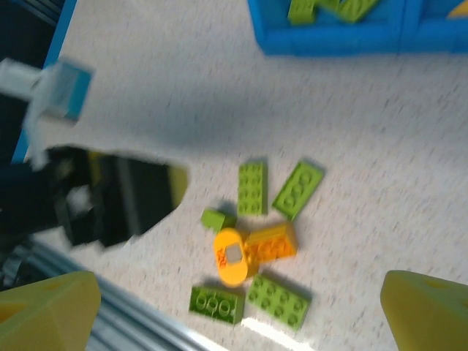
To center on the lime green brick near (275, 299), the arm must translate right.
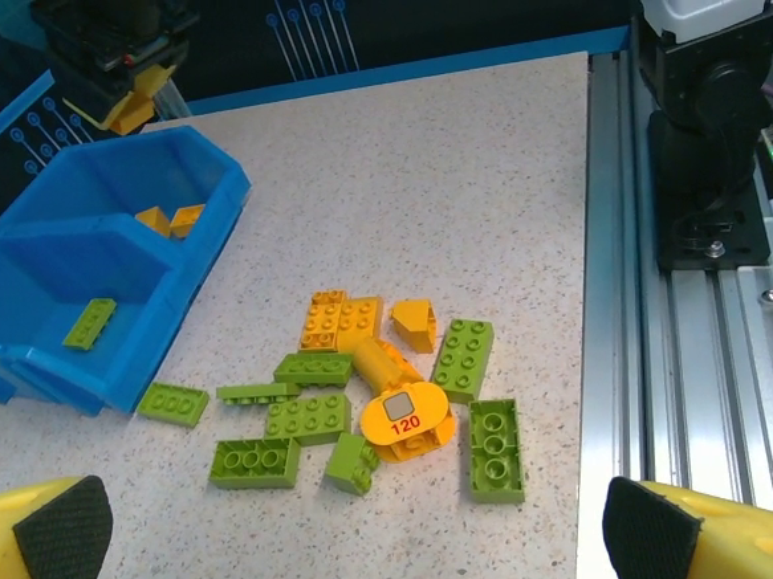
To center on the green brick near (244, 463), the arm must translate left.
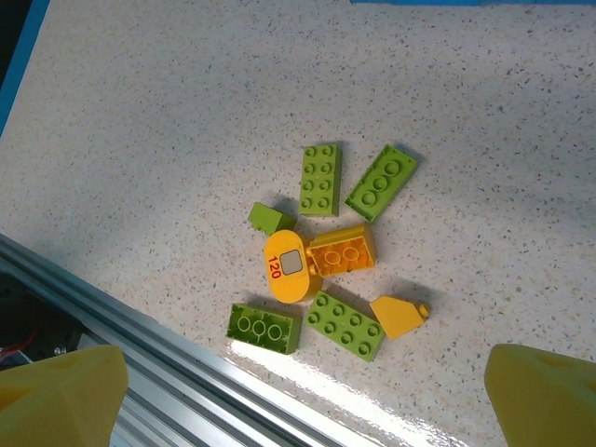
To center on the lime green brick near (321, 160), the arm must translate right.
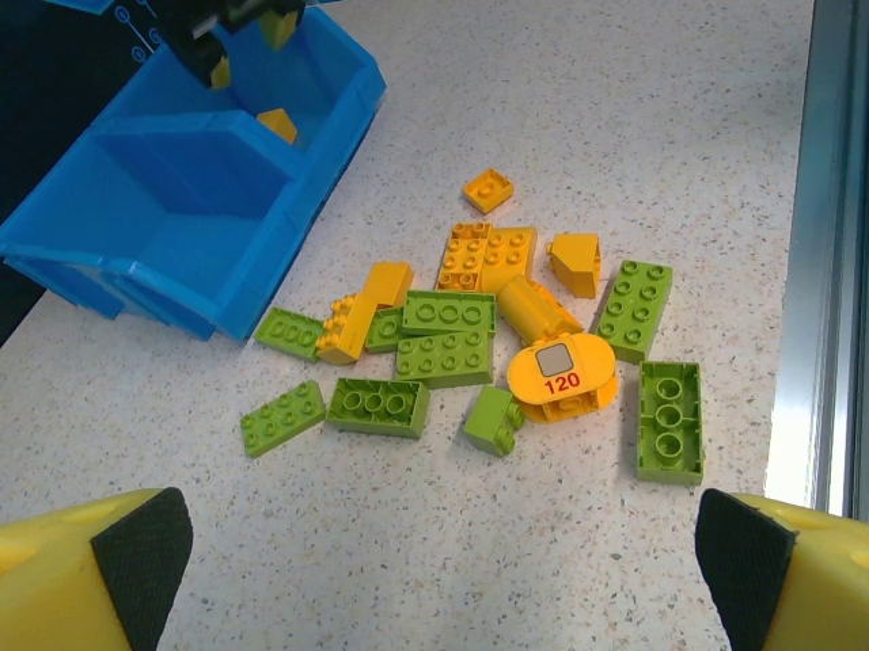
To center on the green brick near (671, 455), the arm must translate right.
